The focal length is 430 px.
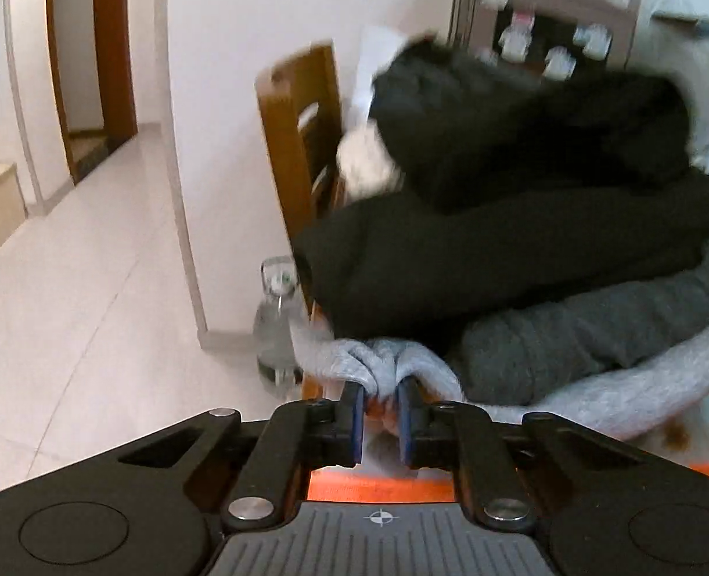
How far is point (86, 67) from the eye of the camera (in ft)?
8.21

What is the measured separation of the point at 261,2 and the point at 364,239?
29.75 inches

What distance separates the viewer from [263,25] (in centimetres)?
73.4

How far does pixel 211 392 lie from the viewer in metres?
1.17

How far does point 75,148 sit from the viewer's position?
8.786 feet

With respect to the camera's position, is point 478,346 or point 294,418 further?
point 478,346

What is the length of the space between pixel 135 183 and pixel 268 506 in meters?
2.57

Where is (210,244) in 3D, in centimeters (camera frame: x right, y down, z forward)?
(-36.5, -10.9, 106.3)

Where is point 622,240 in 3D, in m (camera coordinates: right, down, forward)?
(0.131, -0.023, 0.185)

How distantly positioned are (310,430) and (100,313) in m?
1.58

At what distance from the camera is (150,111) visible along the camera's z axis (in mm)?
2845

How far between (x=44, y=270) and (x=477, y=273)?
6.489 ft

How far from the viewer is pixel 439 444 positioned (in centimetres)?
9.4

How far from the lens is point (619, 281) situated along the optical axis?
18.7cm

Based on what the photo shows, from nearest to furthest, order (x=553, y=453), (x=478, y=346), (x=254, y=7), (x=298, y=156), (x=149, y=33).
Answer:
(x=553, y=453) → (x=478, y=346) → (x=298, y=156) → (x=254, y=7) → (x=149, y=33)

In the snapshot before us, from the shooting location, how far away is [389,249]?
195mm

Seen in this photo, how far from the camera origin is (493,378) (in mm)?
174

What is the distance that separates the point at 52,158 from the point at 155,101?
1093 millimetres

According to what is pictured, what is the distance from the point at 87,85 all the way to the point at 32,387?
2570 mm

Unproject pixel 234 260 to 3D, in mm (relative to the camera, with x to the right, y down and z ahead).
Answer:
(-305, -69, 1084)

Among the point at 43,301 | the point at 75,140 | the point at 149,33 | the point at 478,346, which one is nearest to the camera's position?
the point at 478,346

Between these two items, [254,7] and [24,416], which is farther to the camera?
[24,416]

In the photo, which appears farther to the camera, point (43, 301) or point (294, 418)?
point (43, 301)
